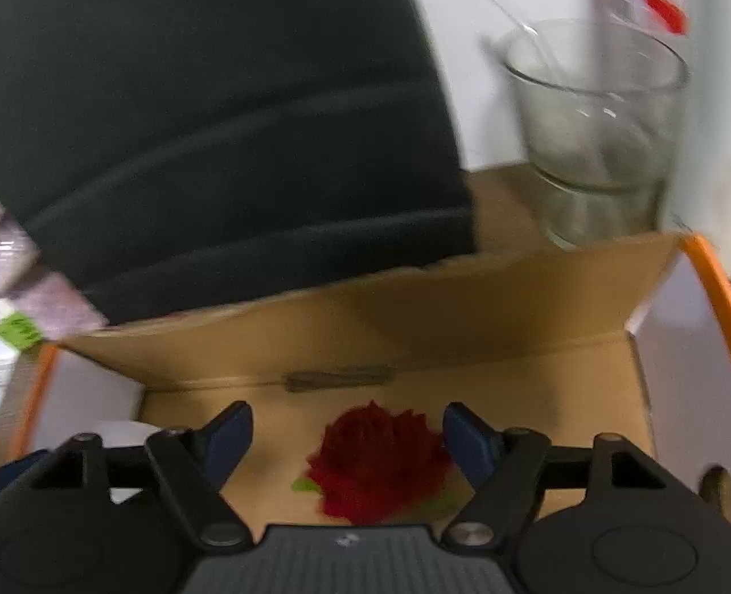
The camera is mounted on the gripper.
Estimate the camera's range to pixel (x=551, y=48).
Approximately 18.6cm.
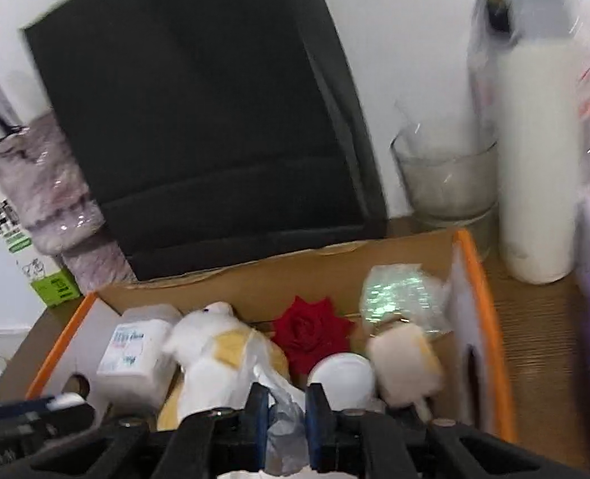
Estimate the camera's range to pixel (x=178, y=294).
Approximately 34.6cm.
